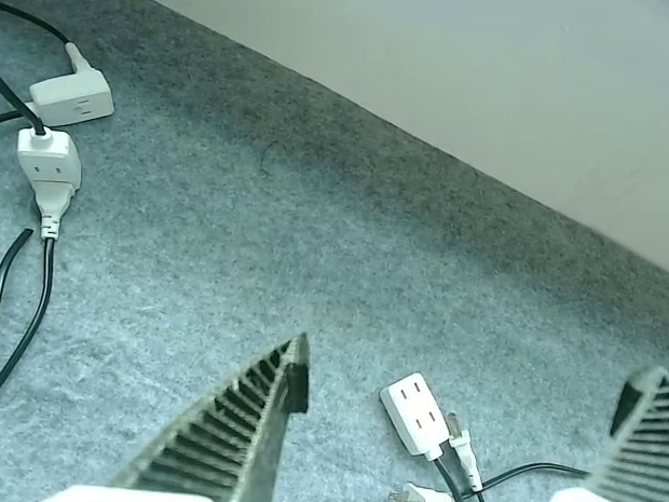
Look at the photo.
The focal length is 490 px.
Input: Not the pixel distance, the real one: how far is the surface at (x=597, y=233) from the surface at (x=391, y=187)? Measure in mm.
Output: around 230 mm
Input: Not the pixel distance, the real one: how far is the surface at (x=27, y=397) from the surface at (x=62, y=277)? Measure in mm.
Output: around 76 mm
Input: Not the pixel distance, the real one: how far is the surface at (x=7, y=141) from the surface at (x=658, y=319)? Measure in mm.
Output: around 590 mm
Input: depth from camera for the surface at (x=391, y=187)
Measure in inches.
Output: around 17.1 in
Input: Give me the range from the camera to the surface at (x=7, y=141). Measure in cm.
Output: around 34.7 cm
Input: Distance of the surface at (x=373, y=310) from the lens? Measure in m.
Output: around 0.383 m
